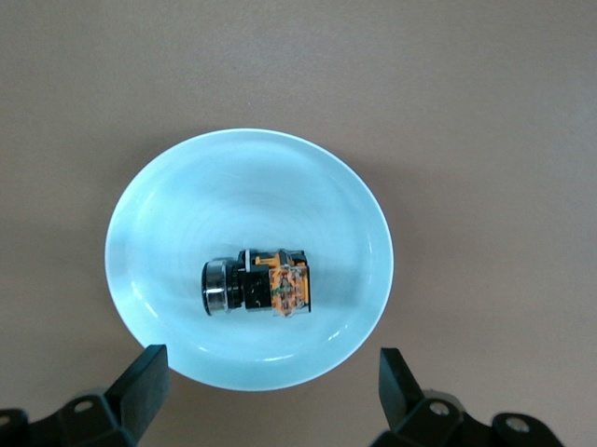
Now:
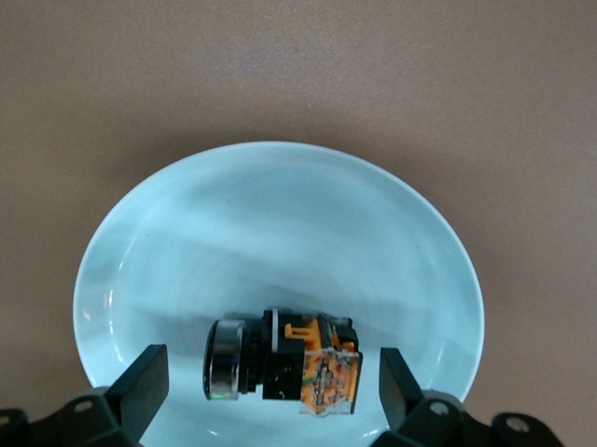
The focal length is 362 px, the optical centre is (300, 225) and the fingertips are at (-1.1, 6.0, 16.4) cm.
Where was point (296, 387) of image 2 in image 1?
[267, 296]
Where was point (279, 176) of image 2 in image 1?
[236, 154]
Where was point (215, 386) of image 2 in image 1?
[211, 304]
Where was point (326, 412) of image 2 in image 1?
[291, 313]
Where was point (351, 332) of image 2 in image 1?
[302, 256]
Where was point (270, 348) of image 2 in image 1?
[244, 270]
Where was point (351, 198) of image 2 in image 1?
[289, 164]
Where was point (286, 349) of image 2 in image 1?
[256, 269]
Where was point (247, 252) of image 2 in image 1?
[223, 211]
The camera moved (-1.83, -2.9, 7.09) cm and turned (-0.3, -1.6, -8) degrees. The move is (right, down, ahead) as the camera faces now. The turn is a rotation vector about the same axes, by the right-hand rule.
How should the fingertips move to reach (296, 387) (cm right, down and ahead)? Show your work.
Match in image 1: (267, 296)
Lens distortion: small
With the camera's turn undone = (267, 296) rotated by (0.3, 1.6, 8) degrees = (268, 289)
Disparity in y = 289 - 387 = -98 px
Pixels from centre = 289 - 225 = 64 px
Depth = (focal length * move down - pixels from centre * move ahead) / disparity = (362 * (-2.9) - 64 * 7.09) / (-98) = (-1049.8 - 453.76) / (-98) = -1503.56 / (-98) = 15.3 cm
Right of the camera = (x - centre x) * depth / focal length = (296 - 300) * 15.3 / 362 = -0.2 cm
Down from the camera = (y - centre y) * depth / focal length = (387 - 225) * 15.3 / 362 = 6.8 cm
Offset = (right, down, depth) - fingertips = (-0.2, 6.8, 15.3) - (-1.1, 6.0, 16.4) = (0.9, 0.8, -1.1) cm
If I closed now, would that point be between the fingertips? yes
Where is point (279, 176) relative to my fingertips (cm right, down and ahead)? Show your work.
Match in image 1: (236, 154)
Lens distortion: small
With the camera's turn undone = (236, 154) rotated by (0.3, 1.6, 8) degrees = (257, 145)
Disparity in y = 145 - 176 = -31 px
Pixels from centre = 145 - 225 = -80 px
Depth = (focal length * move down - pixels from centre * move ahead) / disparity = (362 * (-2.9) - (-80) * 7.09) / (-31) = (-1049.8 - (-567.2)) / (-31) = -482.6 / (-31) = 15.6 cm
Right of the camera = (x - centre x) * depth / focal length = (279 - 300) * 15.6 / 362 = -0.9 cm
Down from the camera = (y - centre y) * depth / focal length = (176 - 225) * 15.6 / 362 = -2.1 cm
Offset = (right, down, depth) - fingertips = (-0.9, -2.1, 15.6) - (-1.1, 6.0, 16.4) = (0.2, -8.1, -0.8) cm
If I closed now, would that point be between the fingertips? no
